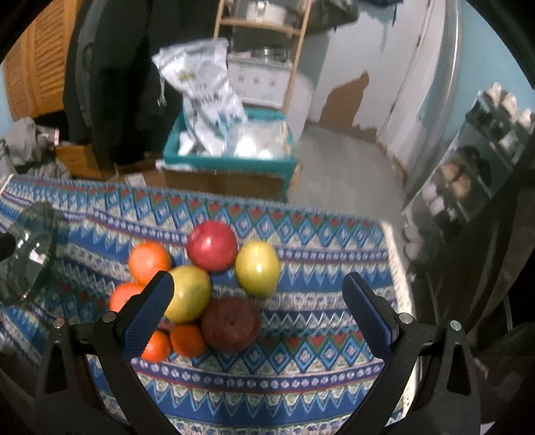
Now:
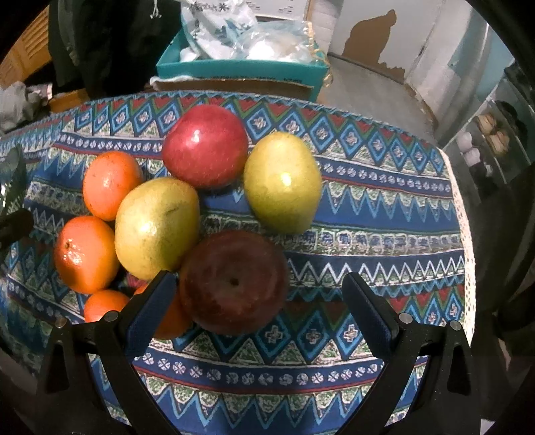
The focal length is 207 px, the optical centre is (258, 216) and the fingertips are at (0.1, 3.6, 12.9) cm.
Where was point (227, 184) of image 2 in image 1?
[225, 269]
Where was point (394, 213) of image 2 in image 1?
[335, 280]
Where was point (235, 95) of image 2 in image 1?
[227, 201]
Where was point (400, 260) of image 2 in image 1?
[339, 310]
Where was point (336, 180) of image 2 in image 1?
[294, 261]
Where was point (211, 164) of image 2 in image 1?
[217, 260]
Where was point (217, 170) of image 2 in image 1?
[221, 264]
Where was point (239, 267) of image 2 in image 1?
[235, 316]
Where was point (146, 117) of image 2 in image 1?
[164, 212]
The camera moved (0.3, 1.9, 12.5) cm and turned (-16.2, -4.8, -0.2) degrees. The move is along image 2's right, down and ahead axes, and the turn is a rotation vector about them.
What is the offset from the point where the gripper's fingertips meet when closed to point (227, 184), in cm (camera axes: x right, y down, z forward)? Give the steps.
Same point in image 1: (225, 269)
Lens distortion: too large to triangulate
Depth ≈ 16.3 cm
Right of the camera = (x - centre x) * depth / focal length = (227 - 258) * 16.3 / 207 = -2.4 cm
Down from the camera = (y - centre y) * depth / focal length = (184 - 216) * 16.3 / 207 = -2.5 cm
From the fingertips = (right, down, depth) - fingertips = (-2.4, -2.5, 16.3) - (0.1, 3.6, 12.9) = (-2.5, -6.1, 3.4) cm
If I closed now, would that point be between the fingertips? no
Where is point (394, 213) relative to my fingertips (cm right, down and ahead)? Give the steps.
Same point in image 1: (335, 280)
Lens distortion: too large to triangulate
Depth ≈ 19.6 cm
Right of the camera ≈ 15.2 cm
Down from the camera ≈ -0.3 cm
From the fingertips = (right, down, depth) - fingertips = (15.2, -0.3, 19.6) - (0.1, 3.6, 12.9) = (15.1, -3.9, 6.7) cm
If I closed now, would that point be between the fingertips? no
